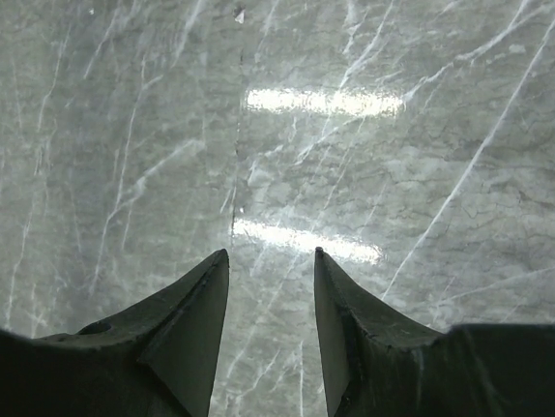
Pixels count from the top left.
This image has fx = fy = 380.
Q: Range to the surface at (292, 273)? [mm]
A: I'd estimate 325 mm.
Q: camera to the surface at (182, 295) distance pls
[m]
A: Estimated at 0.098 m.
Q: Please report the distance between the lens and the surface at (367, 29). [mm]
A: Estimated at 267 mm.
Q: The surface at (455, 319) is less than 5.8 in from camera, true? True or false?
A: false
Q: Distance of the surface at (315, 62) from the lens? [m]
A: The depth is 0.288 m.
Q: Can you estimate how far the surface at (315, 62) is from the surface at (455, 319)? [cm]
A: My estimate is 21.6 cm.
